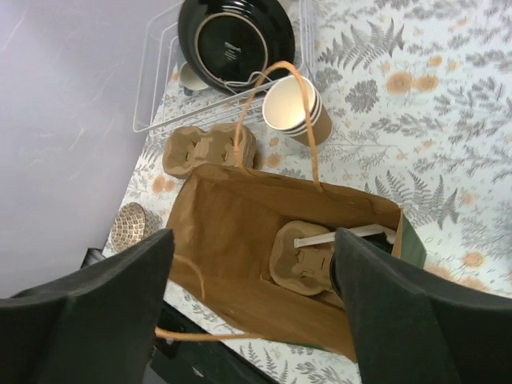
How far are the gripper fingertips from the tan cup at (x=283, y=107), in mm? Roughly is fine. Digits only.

369

